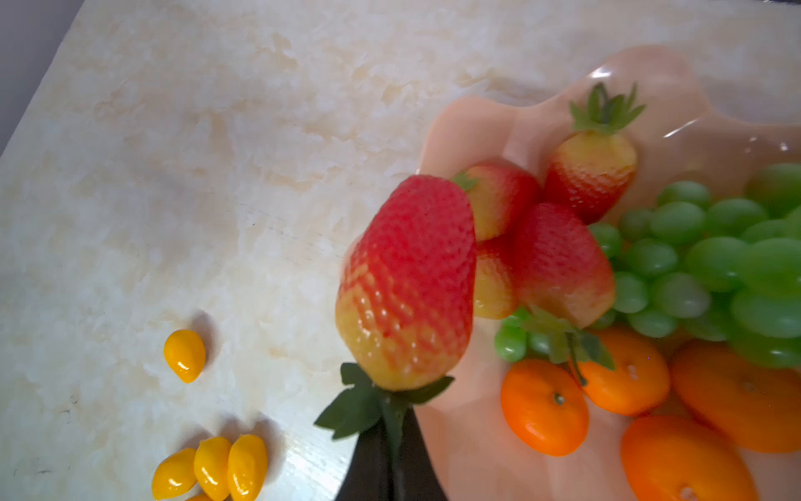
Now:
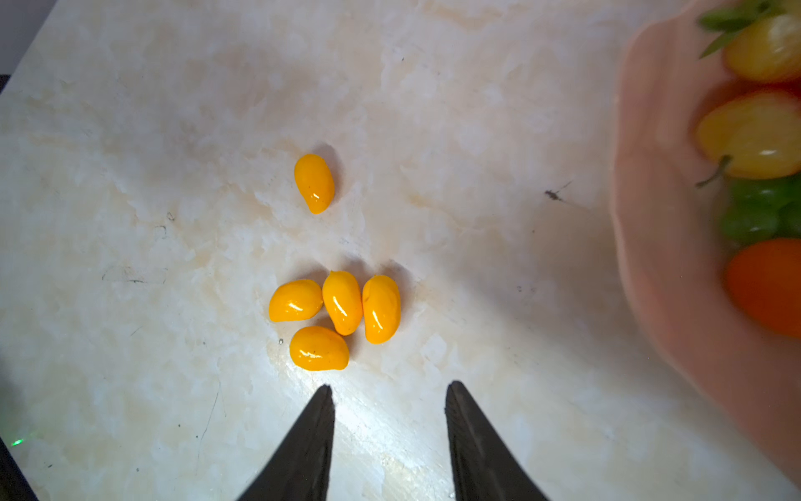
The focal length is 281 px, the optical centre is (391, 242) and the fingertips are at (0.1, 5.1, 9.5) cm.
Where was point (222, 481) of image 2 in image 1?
out of view
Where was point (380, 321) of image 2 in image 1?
[242, 487]
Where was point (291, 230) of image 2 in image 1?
[176, 397]
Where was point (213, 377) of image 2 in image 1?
out of view
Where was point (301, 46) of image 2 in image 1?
[173, 223]
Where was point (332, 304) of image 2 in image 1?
[203, 476]
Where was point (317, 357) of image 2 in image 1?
out of view
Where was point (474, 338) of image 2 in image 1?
[333, 479]
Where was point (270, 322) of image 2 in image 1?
[156, 499]
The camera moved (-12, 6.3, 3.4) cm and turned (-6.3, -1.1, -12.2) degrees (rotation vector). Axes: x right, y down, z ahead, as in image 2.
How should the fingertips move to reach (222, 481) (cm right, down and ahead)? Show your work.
In image 1: out of view, so can't triangulate
Depth by eye ≈ 20.0 cm
Right of the camera ≈ -12.0 cm
Down from the camera ≈ 15.9 cm
From the fingertips = (right, down, depth) - fingertips = (-12.0, 15.9, 20.0) - (0.1, 5.1, 9.5) = (-12.1, 10.8, 10.5) cm
Between the fingers? no
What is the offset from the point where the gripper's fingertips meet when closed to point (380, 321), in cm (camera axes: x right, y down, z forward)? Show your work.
In image 1: (242, 487)
Lens distortion: small
Corrected for the turn = (242, 487) rotated by (6.3, 1.1, 12.2) degrees = (219, 403)
Parallax in x = 219 - 380 = -161 px
Pixels from centre = 219 - 391 = -172 px
Depth = (focal length * move right - pixels from centre * move ahead) / parallax = (281 * (-12) - (-172) * 3.4) / (-161) = (-3372 - (-584.8)) / (-161) = -2787.2 / (-161) = 17.3 cm
Right of the camera ≈ -0.6 cm
Down from the camera ≈ 4.5 cm
From the fingertips = (right, down, depth) - fingertips = (-0.6, 4.5, 17.3) - (0.1, 5.1, 9.5) = (-0.7, -0.6, 7.8) cm
Between the fingers? no
